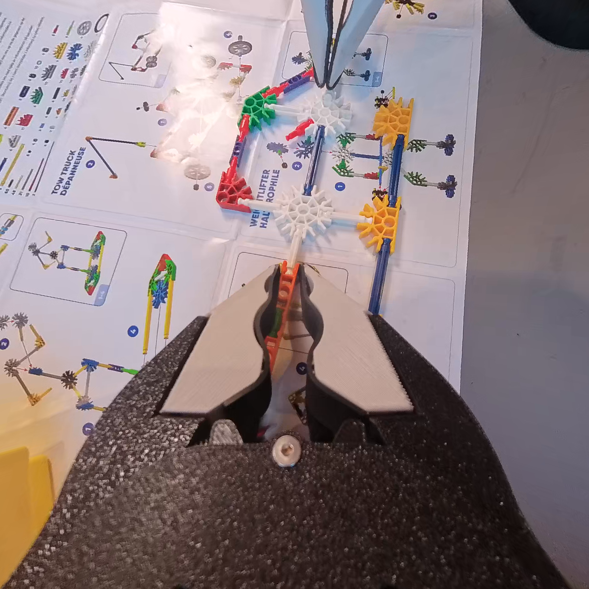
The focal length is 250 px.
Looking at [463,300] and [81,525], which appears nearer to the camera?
[81,525]

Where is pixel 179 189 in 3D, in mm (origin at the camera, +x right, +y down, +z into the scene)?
(-79, -73, 171)

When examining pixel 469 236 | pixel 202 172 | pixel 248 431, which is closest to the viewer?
pixel 248 431

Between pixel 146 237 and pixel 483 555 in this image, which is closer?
pixel 483 555

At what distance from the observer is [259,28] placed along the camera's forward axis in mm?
197

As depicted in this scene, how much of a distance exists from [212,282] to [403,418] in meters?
0.128

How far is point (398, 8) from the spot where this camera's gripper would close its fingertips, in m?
0.227

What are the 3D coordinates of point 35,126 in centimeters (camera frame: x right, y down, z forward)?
(-19.8, -12.9, 18.9)

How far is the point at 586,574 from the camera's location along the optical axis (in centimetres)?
11.5

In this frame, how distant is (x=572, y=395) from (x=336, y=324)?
14.3cm

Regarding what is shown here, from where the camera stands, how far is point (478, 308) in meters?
0.144

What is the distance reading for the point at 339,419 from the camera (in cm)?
7.0

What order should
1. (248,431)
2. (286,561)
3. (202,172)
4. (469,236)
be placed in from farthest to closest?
(202,172), (469,236), (248,431), (286,561)

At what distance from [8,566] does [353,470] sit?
0.504ft

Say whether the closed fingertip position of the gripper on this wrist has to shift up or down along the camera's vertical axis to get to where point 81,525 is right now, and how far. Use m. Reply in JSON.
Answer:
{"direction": "down", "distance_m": 0.055}

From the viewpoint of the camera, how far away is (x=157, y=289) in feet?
0.513

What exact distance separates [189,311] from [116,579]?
12.6cm

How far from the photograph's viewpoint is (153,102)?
18.8 cm

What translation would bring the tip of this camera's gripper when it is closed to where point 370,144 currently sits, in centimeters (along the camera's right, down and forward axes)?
(5.2, -8.9, 1.8)

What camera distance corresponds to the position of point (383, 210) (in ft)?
0.501

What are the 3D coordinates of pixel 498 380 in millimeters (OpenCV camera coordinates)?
(111, 47, 135)

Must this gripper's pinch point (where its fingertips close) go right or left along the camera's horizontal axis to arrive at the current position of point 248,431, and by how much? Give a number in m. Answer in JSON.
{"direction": "left", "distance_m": 0.025}

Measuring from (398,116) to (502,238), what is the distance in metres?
0.105

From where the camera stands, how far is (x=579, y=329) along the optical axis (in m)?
0.138

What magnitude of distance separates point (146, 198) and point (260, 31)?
0.164 meters

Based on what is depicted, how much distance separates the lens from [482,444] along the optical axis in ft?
0.188
